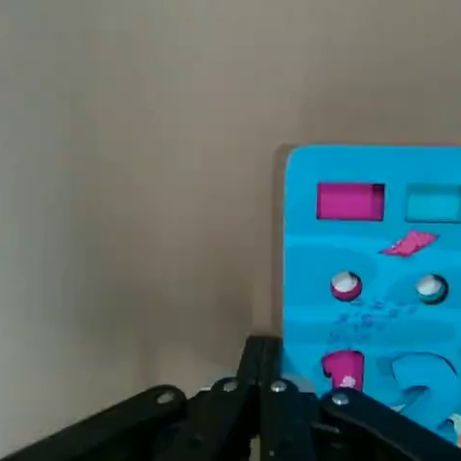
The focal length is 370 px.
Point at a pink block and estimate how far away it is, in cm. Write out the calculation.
Position in the image: (341, 201)
Opposite edges: (317, 201), (383, 202)
Apparent size = √((383 − 317)² + (202 − 201)²) = 66 px
Real size ≈ 2.4 cm
Distance = focal length × real size / apparent size = 370 × 2.4 / 66 = 13.5 cm
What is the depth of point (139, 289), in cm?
15.7
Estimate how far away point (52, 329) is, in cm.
16.4
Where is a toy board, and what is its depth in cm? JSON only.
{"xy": [437, 263], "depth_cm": 13.6}
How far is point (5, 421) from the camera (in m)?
0.17
